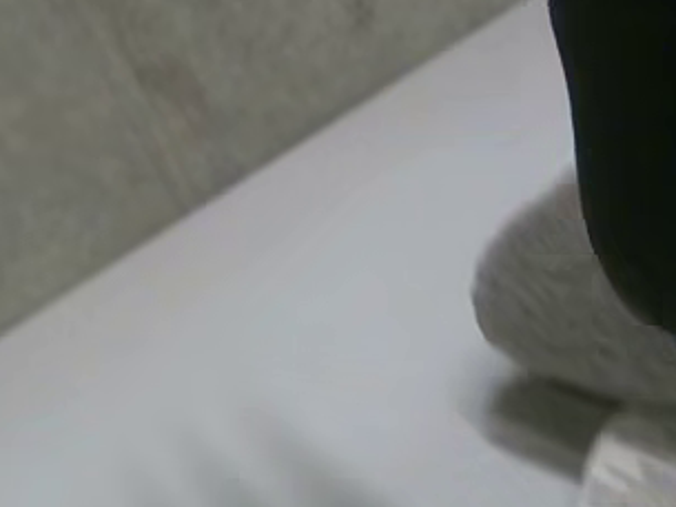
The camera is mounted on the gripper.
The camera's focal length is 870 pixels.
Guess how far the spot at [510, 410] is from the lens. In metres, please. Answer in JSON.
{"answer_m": 0.392}

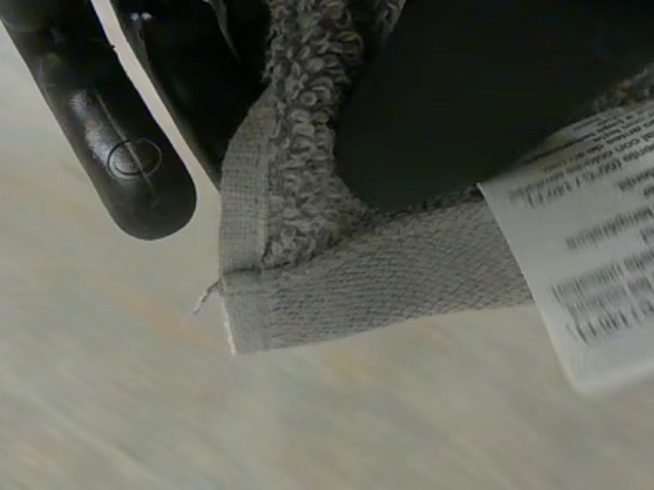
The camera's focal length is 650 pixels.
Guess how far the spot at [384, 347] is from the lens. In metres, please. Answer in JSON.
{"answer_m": 0.535}

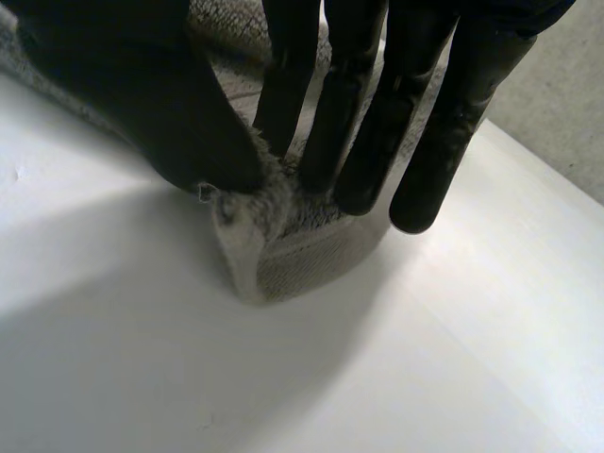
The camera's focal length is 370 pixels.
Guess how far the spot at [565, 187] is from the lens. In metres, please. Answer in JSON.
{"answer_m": 0.511}

